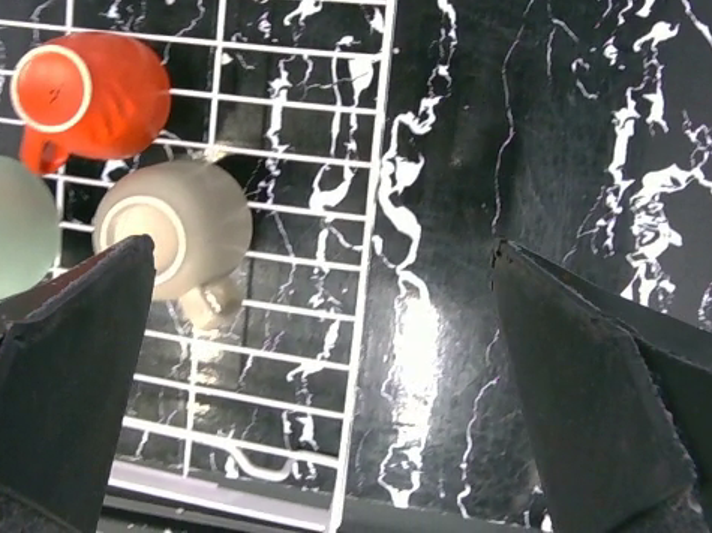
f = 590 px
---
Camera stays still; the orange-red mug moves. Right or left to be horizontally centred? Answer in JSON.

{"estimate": "right"}

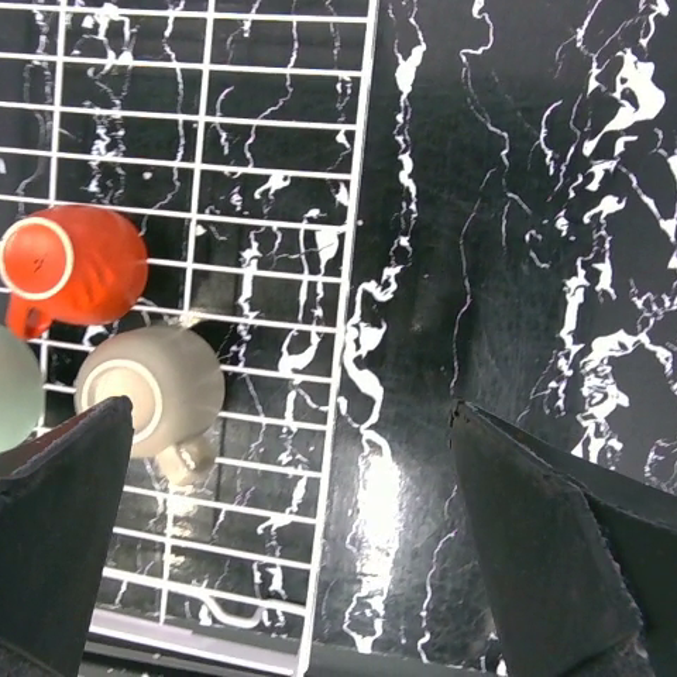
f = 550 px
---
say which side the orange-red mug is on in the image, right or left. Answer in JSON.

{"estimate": "left"}

